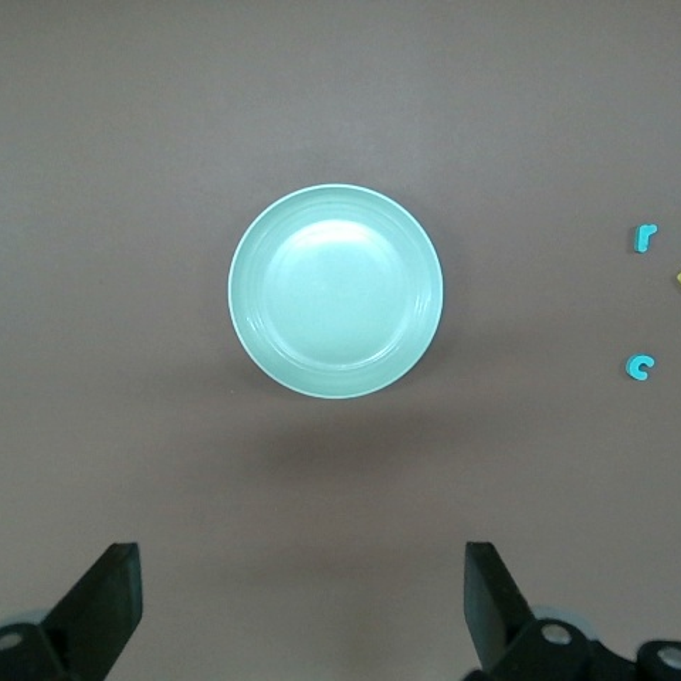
Straight-line distance, gripper fingertips to the pale mint-green round plate at (336, 275)?
1: 658 mm
2: 1145 mm
3: 1993 mm
4: 378 mm
4
